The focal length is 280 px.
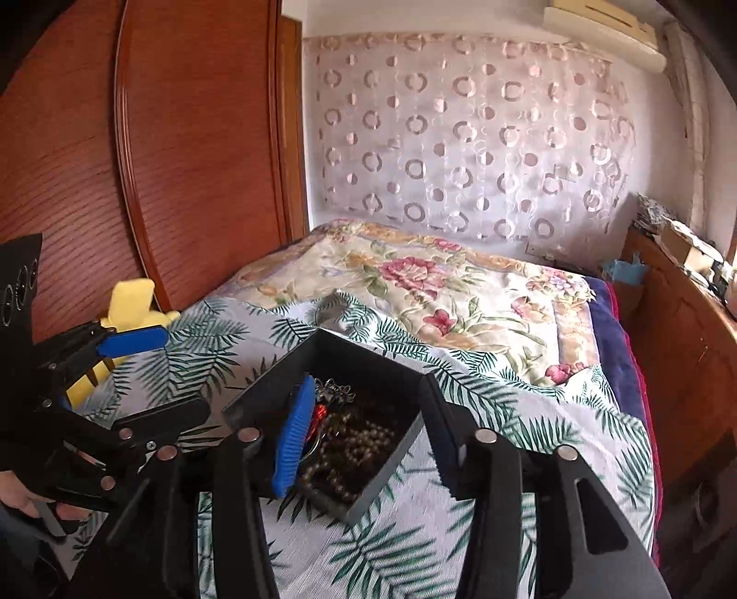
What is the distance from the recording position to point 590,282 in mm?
1009

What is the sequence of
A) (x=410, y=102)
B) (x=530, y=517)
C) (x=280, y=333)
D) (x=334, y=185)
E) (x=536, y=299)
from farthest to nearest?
1. (x=334, y=185)
2. (x=410, y=102)
3. (x=536, y=299)
4. (x=280, y=333)
5. (x=530, y=517)

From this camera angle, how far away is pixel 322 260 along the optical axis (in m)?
1.11

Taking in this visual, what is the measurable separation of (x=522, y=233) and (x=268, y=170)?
1647mm

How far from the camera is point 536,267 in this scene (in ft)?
3.70

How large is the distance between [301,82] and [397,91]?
0.78 meters

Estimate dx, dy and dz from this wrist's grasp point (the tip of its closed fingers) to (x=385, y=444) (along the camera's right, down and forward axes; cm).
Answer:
(1.4, 7.4, 8.7)

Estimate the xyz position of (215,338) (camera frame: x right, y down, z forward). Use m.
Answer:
(-0.211, 0.038, 0.355)

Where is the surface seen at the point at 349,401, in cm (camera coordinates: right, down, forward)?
(-1.7, 8.8, 26.6)

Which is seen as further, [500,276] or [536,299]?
[500,276]

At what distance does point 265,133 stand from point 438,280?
3.182 ft

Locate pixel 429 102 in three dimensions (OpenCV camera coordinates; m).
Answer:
(0.413, -1.385, 1.477)

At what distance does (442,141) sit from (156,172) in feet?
5.48

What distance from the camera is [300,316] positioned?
2.689ft

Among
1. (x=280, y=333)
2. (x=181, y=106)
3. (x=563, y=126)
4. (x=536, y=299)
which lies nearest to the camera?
(x=280, y=333)

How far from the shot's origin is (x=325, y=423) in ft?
0.74

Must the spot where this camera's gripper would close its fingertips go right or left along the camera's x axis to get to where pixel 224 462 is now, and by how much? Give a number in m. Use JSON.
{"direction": "left", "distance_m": 0.042}

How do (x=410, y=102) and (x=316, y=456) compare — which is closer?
(x=316, y=456)

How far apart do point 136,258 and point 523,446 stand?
1.05 m

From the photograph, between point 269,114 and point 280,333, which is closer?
point 280,333

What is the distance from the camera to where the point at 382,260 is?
3.873 ft

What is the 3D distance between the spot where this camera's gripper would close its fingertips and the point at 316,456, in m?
0.12

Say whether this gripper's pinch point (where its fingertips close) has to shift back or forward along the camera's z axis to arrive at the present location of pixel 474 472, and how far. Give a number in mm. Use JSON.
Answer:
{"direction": "back", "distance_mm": 61}

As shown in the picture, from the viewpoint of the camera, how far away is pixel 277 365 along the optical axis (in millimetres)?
241

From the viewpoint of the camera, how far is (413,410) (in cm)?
23.0

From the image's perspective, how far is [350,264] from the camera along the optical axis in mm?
1127

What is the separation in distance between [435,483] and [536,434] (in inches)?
4.54
